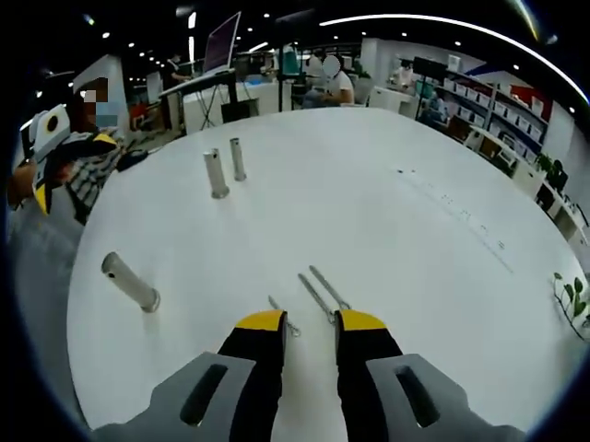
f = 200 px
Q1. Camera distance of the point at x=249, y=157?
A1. 33 centimetres

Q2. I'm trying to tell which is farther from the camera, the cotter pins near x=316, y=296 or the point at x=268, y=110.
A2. the point at x=268, y=110

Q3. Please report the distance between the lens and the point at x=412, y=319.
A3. 13 centimetres

